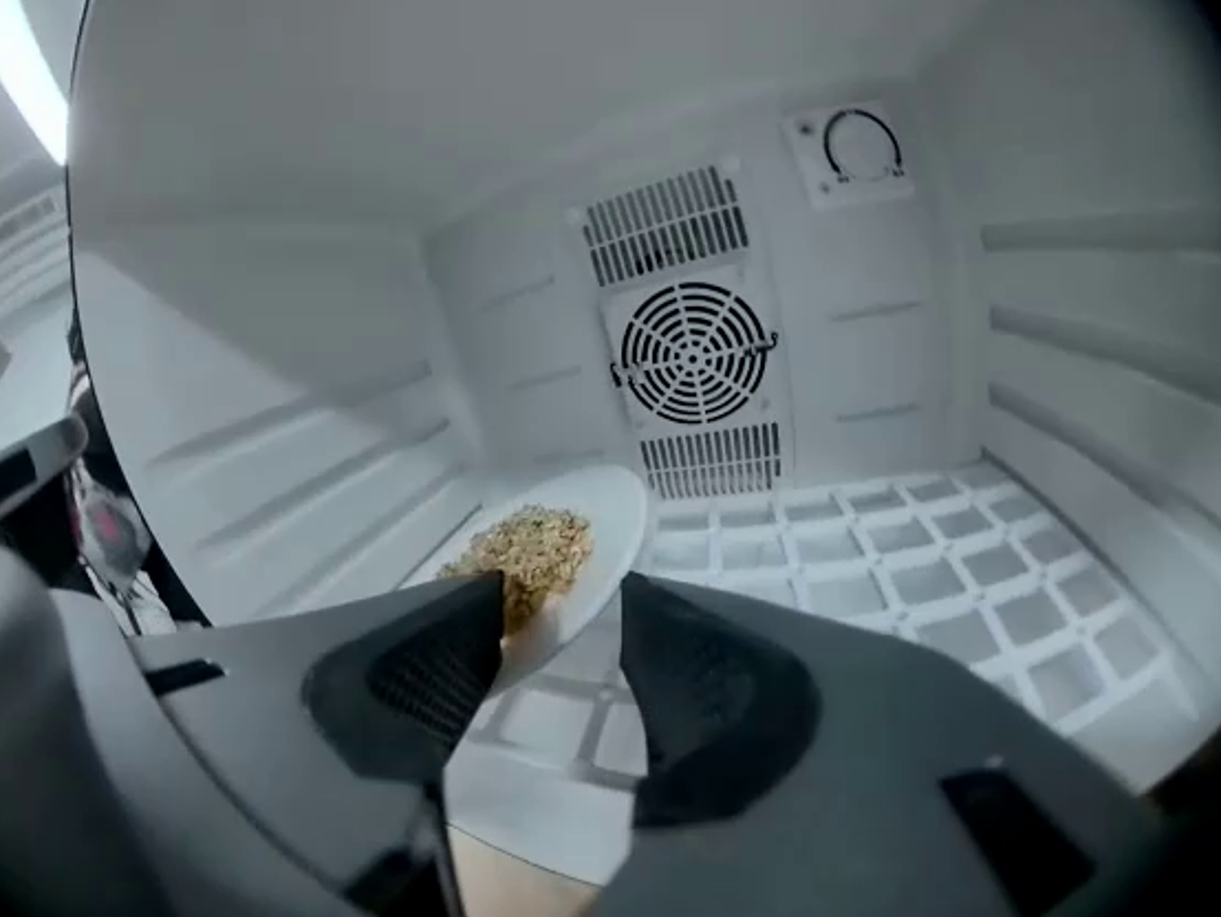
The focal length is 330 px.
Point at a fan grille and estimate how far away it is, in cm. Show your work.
Position in the image: (693, 355)
Edge pixels: (661, 417), (726, 286)
Apparent span = √((726 − 661)² + (417 − 286)²) = 146 px
Actual span ≈ 8.2 cm
Depth = focal length × actual span ÷ apparent span = 330 × 8.2 ÷ 146 = 18.5 cm
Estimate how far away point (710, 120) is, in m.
0.133
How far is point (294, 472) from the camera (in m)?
0.137
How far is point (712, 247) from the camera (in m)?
0.159
